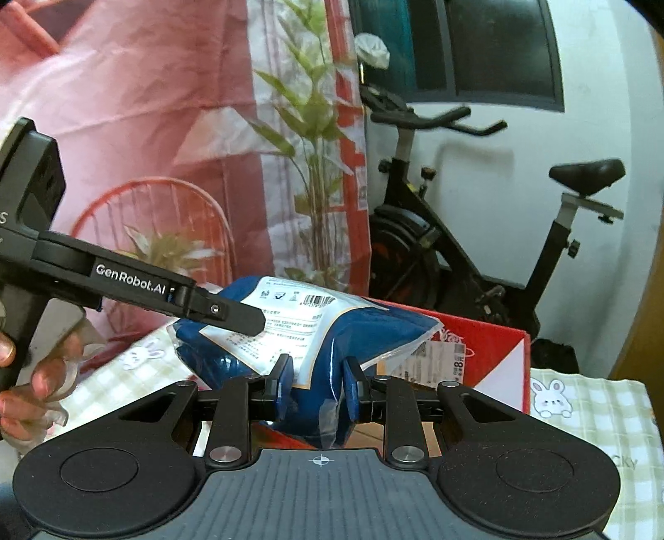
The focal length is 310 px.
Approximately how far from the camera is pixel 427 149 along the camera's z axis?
1164 millimetres

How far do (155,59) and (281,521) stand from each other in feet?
2.468

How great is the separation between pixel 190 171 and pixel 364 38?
47.08 inches

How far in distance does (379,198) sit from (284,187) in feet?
1.567

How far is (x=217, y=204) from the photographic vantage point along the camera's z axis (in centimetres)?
68.8

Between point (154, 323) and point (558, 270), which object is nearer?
point (154, 323)

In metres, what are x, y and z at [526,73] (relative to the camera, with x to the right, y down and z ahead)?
(0.833, -0.866, 0.792)

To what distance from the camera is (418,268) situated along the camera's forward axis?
3.559 ft

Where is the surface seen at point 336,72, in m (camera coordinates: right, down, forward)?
(0.056, -0.657, 0.766)

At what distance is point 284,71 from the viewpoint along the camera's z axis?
0.667 m

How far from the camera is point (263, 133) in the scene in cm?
70.1

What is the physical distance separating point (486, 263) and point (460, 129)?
0.548 metres

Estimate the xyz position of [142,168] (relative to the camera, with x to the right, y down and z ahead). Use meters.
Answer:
(-0.365, -0.255, 0.535)

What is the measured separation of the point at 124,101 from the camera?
1.483ft

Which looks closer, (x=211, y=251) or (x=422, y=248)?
(x=211, y=251)

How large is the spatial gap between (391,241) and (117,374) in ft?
3.201

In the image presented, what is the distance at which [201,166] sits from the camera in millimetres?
625

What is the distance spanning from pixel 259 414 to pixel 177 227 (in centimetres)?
64.3

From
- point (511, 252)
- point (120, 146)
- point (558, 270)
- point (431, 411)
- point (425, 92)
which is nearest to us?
point (431, 411)

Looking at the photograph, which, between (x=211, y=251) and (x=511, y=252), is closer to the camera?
(x=211, y=251)

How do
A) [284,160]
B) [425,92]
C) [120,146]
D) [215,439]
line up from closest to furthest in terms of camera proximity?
[215,439], [120,146], [284,160], [425,92]

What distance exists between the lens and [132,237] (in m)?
0.568

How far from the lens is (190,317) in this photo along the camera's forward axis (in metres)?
0.134
